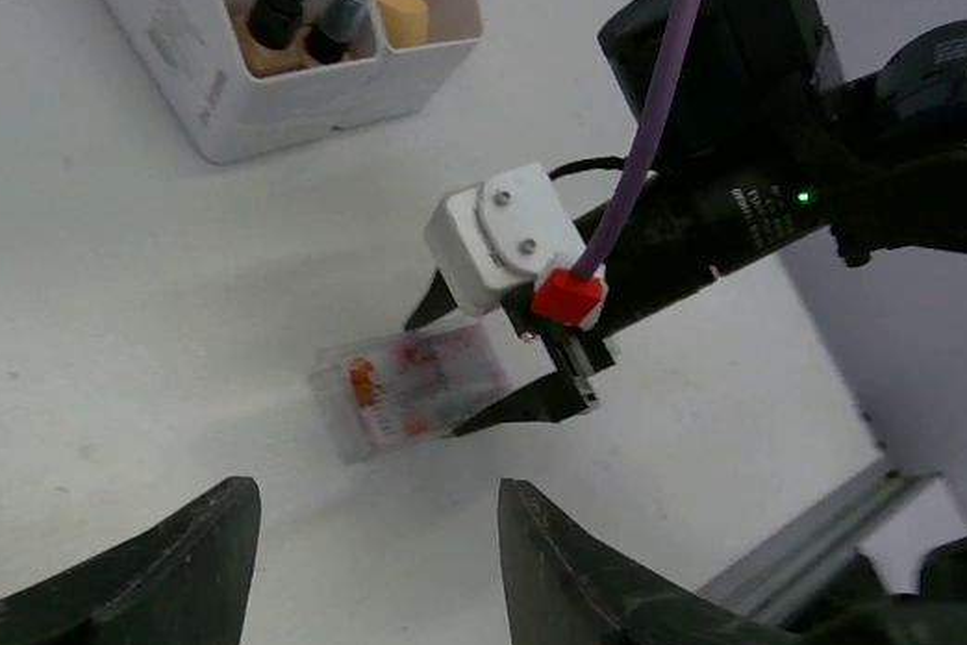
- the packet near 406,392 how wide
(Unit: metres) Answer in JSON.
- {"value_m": 0.064}
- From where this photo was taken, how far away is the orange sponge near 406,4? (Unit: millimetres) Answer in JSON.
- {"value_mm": 409}
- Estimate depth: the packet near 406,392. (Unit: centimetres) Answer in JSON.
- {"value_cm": 40.3}
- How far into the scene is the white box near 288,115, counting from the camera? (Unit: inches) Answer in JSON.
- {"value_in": 15.6}
